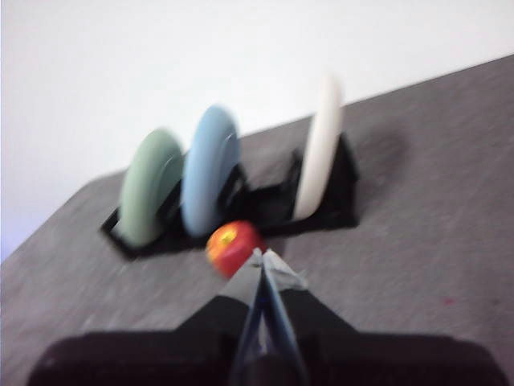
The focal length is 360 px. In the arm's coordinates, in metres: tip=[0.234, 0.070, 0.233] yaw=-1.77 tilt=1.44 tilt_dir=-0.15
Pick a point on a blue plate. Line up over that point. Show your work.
Blue plate: pixel (213, 156)
Going straight down, the gripper lands: below the image
Error right in the image ≈ -0.092 m
Error up in the image ≈ 0.312 m
Image right, in the arm's axes = (cos(yaw), sin(yaw)) = (cos(-1.77), sin(-1.77)) = (-0.198, -0.980)
Image up, in the arm's axes = (-sin(yaw), cos(yaw)) = (0.980, -0.198)
Move = error right × image right + error up × image up = -0.092 × (-0.198, -0.980) + 0.312 × (0.980, -0.198) = (0.324, 0.028) m
New position = tip + move = (0.234, 0.070) + (0.324, 0.028) = (0.558, 0.098) m
Length of the move = √(0.324² + 0.028²) = 0.325 m
Lined up before moving (within 0.02 m)? 0.325 ≥ 0.02, so no
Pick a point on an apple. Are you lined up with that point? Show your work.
Apple: pixel (233, 243)
Going straight down, the gripper lands: below the image
Error right in the image ≈ -0.095 m
Error up in the image ≈ 0.241 m
Image right, in the arm's axes = (cos(yaw), sin(yaw)) = (cos(-1.77), sin(-1.77)) = (-0.198, -0.980)
Image up, in the arm's axes = (-sin(yaw), cos(yaw)) = (0.980, -0.198)
Move = error right × image right + error up × image up = -0.095 × (-0.198, -0.980) + 0.241 × (0.980, -0.198) = (0.255, 0.045) m
New position = tip + move = (0.234, 0.070) + (0.255, 0.045) = (0.489, 0.115) m
Length of the move = √(0.255² + 0.045²) = 0.259 m
Lined up (within 0.02 m)? 0.259 ≥ 0.02, so no
